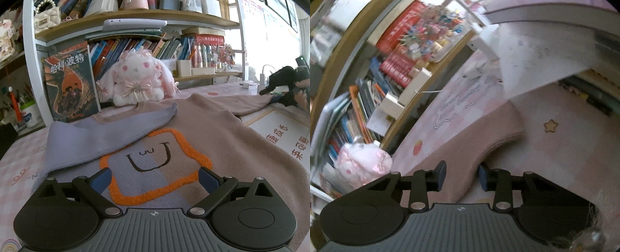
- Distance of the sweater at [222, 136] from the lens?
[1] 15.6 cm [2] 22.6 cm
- [2] 22.6 cm
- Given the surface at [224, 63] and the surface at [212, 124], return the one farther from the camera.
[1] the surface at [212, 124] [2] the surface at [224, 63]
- [2] the surface at [224, 63]
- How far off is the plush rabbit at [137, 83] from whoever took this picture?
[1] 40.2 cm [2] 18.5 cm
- [1] 40.2 cm
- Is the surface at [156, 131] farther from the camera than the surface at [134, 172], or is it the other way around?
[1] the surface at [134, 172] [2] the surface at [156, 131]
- [2] the surface at [156, 131]
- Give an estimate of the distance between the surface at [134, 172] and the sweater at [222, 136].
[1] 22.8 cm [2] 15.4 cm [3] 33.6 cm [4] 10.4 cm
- [2] 15.4 cm
